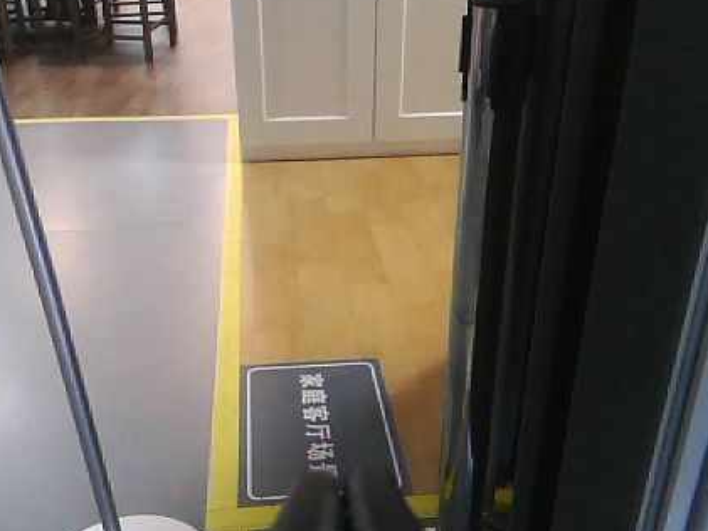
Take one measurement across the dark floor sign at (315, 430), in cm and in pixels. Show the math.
Physical size ≈ 30.2 cm
Edges: (242, 436), (393, 424)
Size in pixels = √((393 - 242)² + (436 - 424)²) = 151 px
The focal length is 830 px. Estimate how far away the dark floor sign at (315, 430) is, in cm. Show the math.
Distance = focal length × physical size / size in pixels = 830 × 30.2 / 151 = 166.0 cm
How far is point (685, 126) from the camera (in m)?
0.266
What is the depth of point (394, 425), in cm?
167.4
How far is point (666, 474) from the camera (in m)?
0.320
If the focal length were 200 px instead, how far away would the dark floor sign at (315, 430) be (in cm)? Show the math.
Distance = focal length × physical size / size in pixels = 200 × 30.2 / 151 = 40.0 cm
